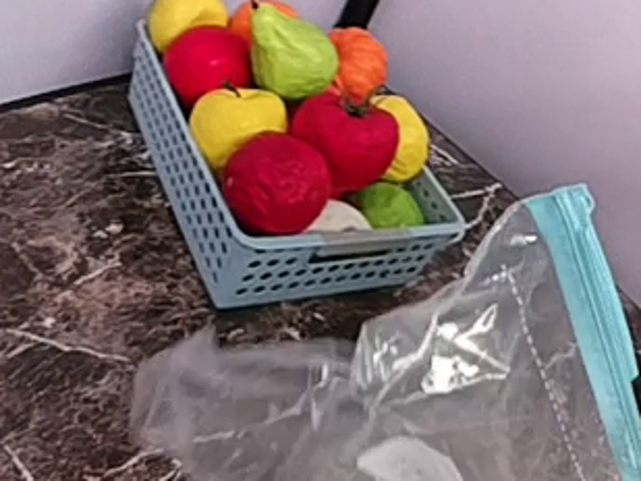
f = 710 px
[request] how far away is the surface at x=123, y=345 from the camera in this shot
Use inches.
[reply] approx. 18.6 in
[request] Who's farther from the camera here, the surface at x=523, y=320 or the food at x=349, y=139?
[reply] the food at x=349, y=139
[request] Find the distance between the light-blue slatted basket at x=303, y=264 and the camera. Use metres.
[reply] approx. 0.520 m
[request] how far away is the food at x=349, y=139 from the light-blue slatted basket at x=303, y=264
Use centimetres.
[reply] approx. 9.6 cm
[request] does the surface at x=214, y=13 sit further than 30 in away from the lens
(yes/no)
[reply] no
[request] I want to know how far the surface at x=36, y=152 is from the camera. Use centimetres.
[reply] approx. 57.4 cm
